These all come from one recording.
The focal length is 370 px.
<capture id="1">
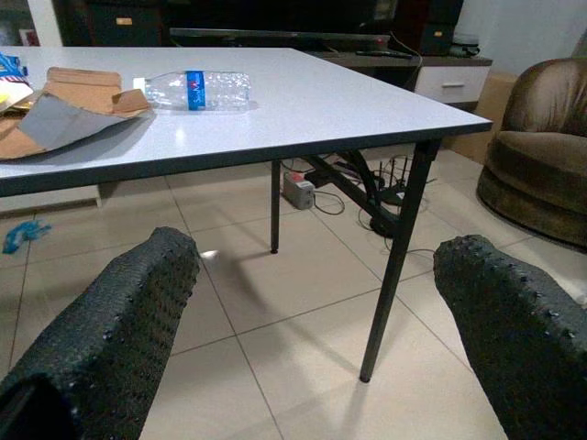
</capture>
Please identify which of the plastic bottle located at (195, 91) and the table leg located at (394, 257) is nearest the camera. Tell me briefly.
The plastic bottle, by the look of it.
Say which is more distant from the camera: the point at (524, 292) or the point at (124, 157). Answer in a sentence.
It would be the point at (124, 157).
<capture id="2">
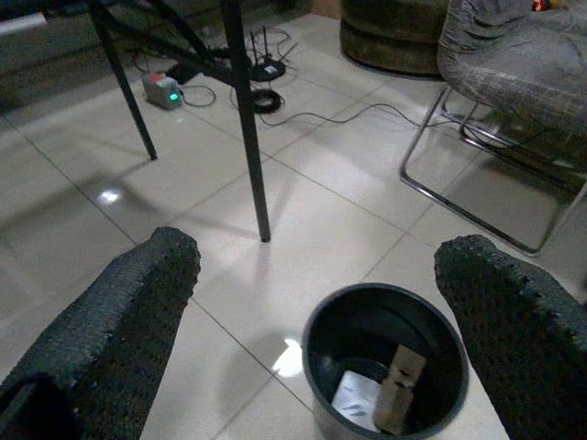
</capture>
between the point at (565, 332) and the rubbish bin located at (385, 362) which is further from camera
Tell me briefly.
Farther: the rubbish bin located at (385, 362)
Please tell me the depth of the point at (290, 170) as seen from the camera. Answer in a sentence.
It's 123.4cm away.
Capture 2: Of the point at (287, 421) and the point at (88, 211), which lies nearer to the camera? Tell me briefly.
The point at (287, 421).
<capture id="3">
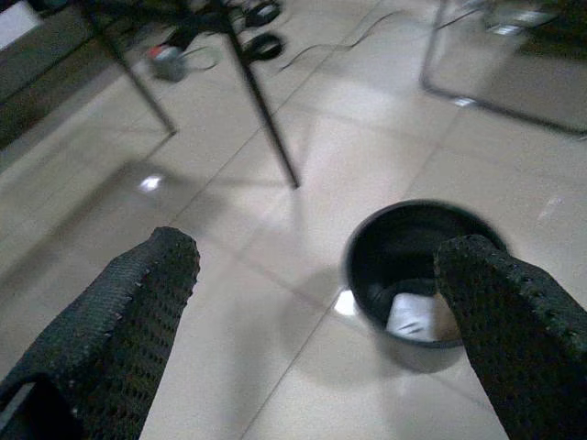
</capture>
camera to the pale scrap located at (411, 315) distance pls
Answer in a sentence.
The pale scrap located at (411, 315) sits about 74.7cm away.
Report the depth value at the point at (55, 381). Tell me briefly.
Somewhere near 5.1cm.
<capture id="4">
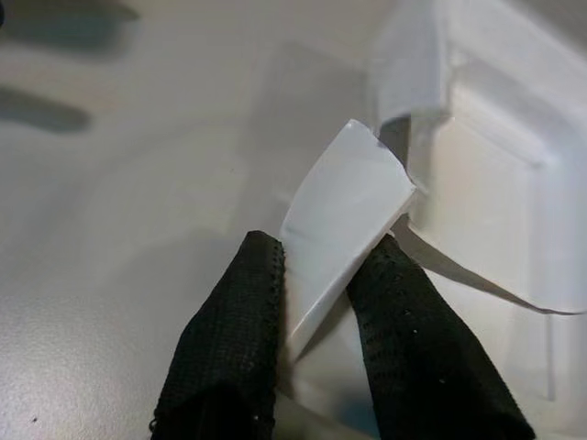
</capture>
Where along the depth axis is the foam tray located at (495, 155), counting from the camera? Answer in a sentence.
Its depth is about 15.8cm.
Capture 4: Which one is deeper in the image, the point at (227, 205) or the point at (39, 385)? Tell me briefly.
The point at (227, 205), I'd say.
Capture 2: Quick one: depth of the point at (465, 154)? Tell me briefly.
Looks like 124.7cm.
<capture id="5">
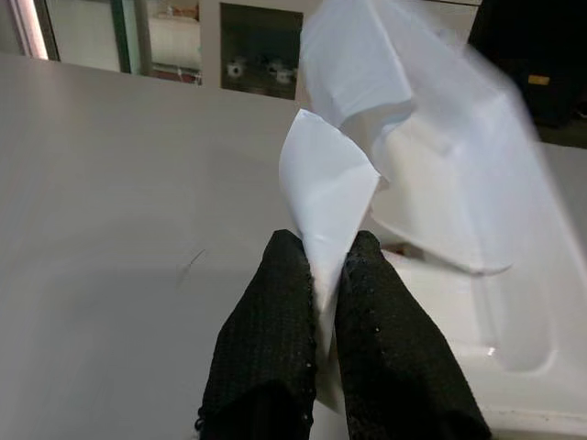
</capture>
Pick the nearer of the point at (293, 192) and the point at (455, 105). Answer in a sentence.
It looks like the point at (293, 192) is nearer.
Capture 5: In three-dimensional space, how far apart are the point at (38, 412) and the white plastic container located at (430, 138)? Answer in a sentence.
That's roughly 22.3cm.
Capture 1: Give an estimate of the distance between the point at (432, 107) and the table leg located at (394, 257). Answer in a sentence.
It comes to 29.1cm.
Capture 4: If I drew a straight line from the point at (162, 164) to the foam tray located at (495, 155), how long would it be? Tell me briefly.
Straight line: 13.5cm.
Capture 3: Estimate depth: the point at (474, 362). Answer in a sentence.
That's 8.6cm.
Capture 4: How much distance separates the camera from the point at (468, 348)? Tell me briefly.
6.1cm, roughly.
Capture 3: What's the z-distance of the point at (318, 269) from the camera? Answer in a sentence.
It's roughly 88.3cm from the lens.
